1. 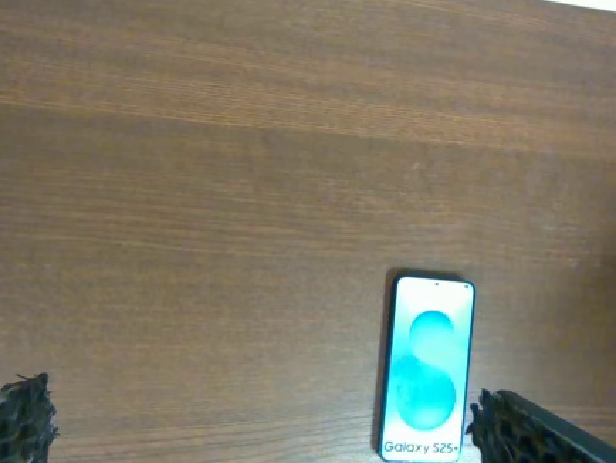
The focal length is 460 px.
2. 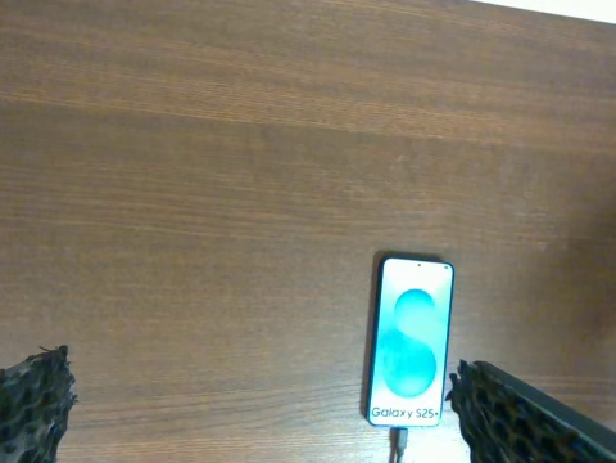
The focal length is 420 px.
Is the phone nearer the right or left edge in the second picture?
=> right
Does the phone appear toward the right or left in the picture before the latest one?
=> right
